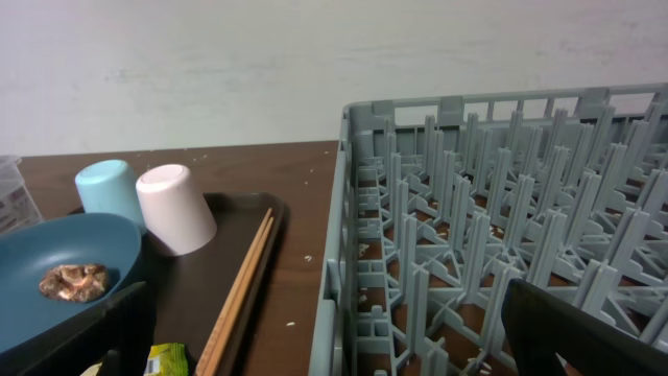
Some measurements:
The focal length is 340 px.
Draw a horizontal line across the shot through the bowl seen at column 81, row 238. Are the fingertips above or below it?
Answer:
below
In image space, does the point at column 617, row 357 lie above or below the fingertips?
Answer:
below
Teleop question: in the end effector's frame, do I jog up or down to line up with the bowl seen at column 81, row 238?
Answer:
down
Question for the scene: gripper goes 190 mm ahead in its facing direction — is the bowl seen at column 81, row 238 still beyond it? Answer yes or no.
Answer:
yes
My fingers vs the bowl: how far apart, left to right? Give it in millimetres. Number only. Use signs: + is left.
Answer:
276
